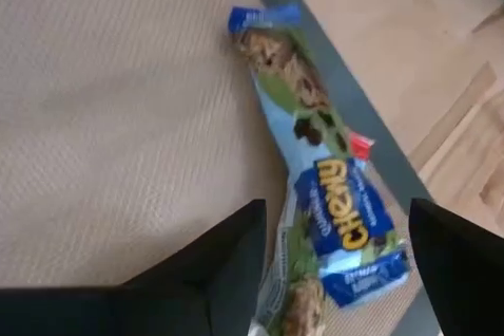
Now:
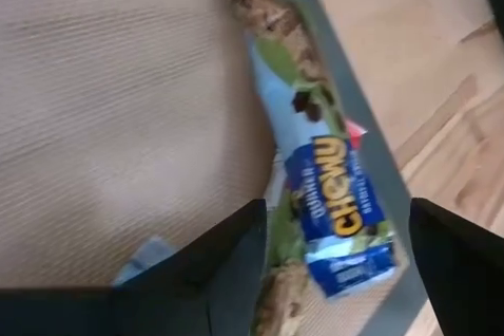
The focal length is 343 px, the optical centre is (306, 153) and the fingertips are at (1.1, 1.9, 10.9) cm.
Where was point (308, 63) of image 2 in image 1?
[305, 92]
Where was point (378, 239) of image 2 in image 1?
[387, 248]
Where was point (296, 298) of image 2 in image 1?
[317, 309]
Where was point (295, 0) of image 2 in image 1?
[290, 30]
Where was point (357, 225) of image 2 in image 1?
[364, 238]
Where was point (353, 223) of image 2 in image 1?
[360, 236]
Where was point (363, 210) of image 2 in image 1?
[370, 223]
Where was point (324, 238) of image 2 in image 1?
[333, 253]
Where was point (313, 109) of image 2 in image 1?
[314, 133]
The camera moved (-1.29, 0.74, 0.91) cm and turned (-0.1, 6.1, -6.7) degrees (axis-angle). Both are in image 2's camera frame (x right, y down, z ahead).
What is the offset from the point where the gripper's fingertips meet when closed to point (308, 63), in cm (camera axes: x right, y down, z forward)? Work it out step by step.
Match in image 1: (305, 92)
Lens distortion: small
With the camera's turn undone = (305, 92) rotated by (0.1, -6.1, 6.7) degrees = (276, 89)
Disparity in x = 276 - 308 = -32 px
Pixels from centre = 276 - 306 = -30 px
Depth = (focal length * move right - pixels from centre * move ahead) / disparity = (343 * (-1.29) - (-30) * 0.91) / (-32) = (-442.47 - (-27.3)) / (-32) = -415.17 / (-32) = 13.0 cm
Right of the camera = (x - centre x) * depth / focal length = (308 - 306) * 13.0 / 343 = 0.1 cm
Down from the camera = (y - centre y) * depth / focal length = (63 - 153) * 13.0 / 343 = -3.4 cm
From the fingertips = (right, down, depth) - fingertips = (0.1, -3.4, 13.0) - (1.1, 1.9, 10.9) = (-1.0, -5.3, 2.1) cm
Between the fingers? no
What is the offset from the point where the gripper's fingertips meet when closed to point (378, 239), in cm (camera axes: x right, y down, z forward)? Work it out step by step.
Match in image 1: (387, 248)
Lens distortion: small
With the camera's turn undone = (387, 248) rotated by (0.1, -6.1, 6.7) degrees = (338, 252)
Disparity in x = 338 - 378 = -40 px
Pixels from centre = 338 - 306 = 32 px
Depth = (focal length * move right - pixels from centre * move ahead) / disparity = (343 * (-1.29) - 32 * 0.91) / (-40) = (-442.47 - 29.12) / (-40) = -471.59 / (-40) = 11.8 cm
Right of the camera = (x - centre x) * depth / focal length = (378 - 306) * 11.8 / 343 = 2.5 cm
Down from the camera = (y - centre y) * depth / focal length = (239 - 153) * 11.8 / 343 = 3.0 cm
From the fingertips = (right, down, depth) - fingertips = (2.5, 3.0, 11.8) - (1.1, 1.9, 10.9) = (1.4, 1.1, 0.9) cm
Between the fingers? maybe
